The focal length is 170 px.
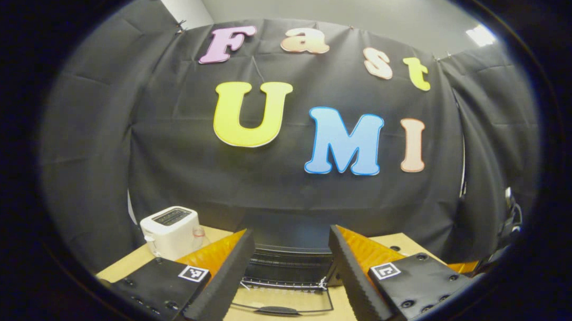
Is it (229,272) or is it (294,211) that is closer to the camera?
(229,272)

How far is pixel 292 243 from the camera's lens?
1.265 feet

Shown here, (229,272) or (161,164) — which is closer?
(229,272)

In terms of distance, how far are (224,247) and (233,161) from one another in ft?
2.01

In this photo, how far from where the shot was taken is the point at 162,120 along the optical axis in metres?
0.67

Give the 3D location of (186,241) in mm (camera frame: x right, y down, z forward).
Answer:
(-339, 318, 440)

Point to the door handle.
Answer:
(277, 310)

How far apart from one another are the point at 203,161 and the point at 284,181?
37.0 centimetres

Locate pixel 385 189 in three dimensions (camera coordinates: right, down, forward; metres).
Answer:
(0.475, 0.159, 0.697)

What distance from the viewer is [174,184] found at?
2.280 ft

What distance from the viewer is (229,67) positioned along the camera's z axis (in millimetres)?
684

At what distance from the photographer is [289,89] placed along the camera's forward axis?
2.235ft

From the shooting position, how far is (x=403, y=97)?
2.220 ft

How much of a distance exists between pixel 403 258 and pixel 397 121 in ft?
2.77

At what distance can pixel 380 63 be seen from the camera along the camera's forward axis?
655 mm

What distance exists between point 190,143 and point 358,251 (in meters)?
0.78

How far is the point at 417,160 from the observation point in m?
0.69

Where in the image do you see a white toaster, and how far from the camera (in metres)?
(168,231), 0.366 metres

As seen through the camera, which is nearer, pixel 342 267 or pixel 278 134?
pixel 342 267
